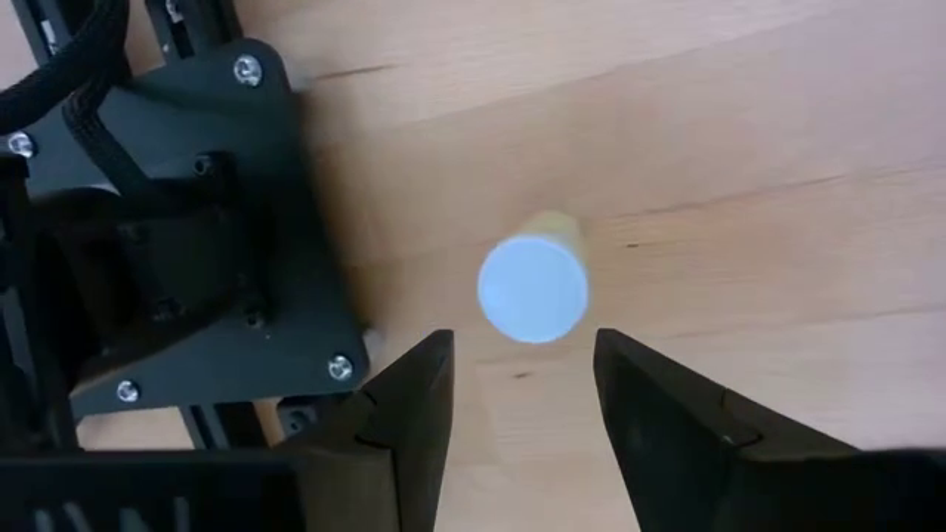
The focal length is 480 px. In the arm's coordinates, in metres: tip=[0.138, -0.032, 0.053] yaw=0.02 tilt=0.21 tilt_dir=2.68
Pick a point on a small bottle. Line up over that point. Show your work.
Small bottle: at (534, 284)
Going straight down, the gripper lands at: (523, 345)
Error right in the image ≈ 0.002 m
Error up in the image ≈ 0.015 m
Image right, in the arm's axes = (cos(yaw), sin(yaw)) = (cos(0.02), sin(0.02)) = (1.000, 0.020)
Image up, in the arm's axes = (-sin(yaw), cos(yaw)) = (-0.020, 1.000)
Move = error right * image right + error up * image up = 0.002 * (1.000, 0.020) + 0.015 * (-0.020, 1.000) = (0.002, 0.015) m
Goal = tip + move = (0.138, -0.032) + (0.002, 0.015) = (0.140, -0.017) m
Length of the move = sqrt(0.002^2 + 0.015^2) = 0.015 m
Lined up before moving (within 0.02 m)? 0.015 < 0.02, so yes
